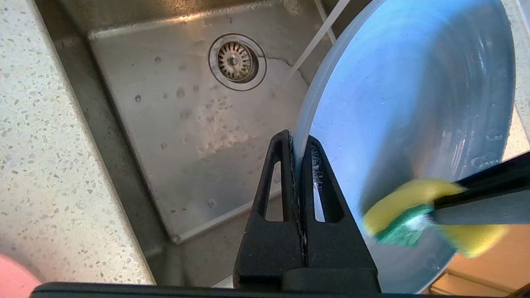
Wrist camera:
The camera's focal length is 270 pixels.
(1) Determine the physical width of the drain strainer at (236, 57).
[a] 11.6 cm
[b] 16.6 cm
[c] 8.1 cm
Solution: [a]
